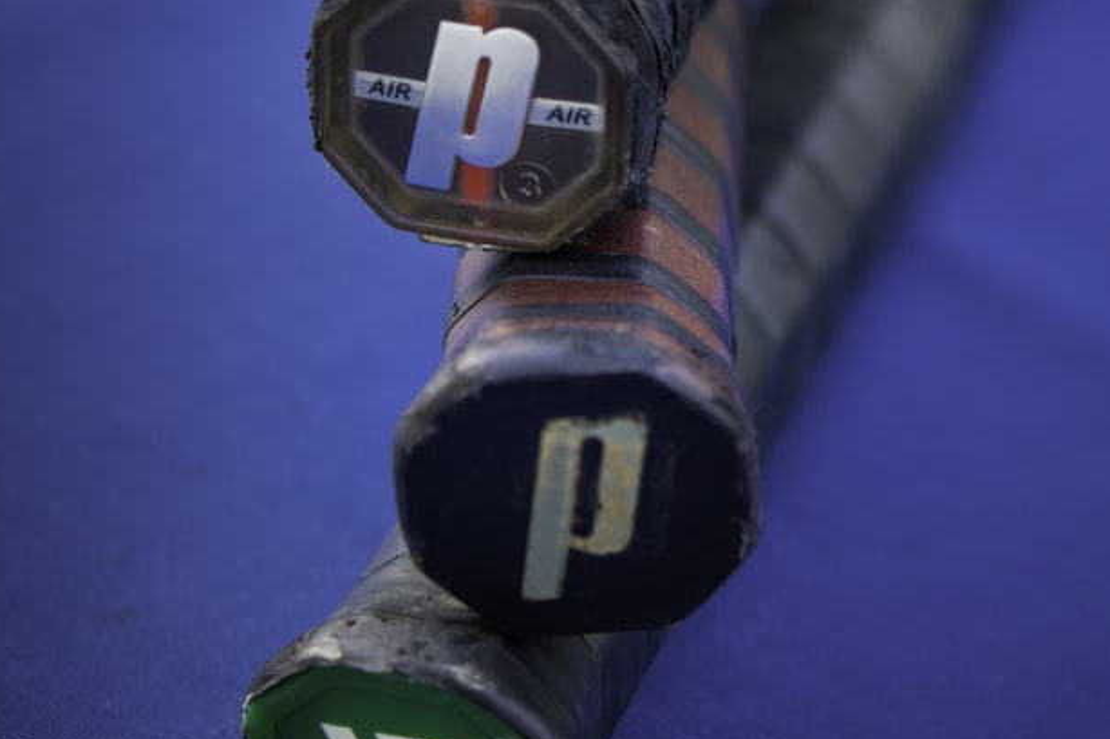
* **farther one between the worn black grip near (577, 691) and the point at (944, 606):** point at (944, 606)
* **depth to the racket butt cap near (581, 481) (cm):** 34.0
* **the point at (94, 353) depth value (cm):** 44.9
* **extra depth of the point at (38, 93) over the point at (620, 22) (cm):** 16.9
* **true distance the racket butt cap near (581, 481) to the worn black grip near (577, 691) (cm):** 2.8
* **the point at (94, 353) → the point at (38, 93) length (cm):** 6.9
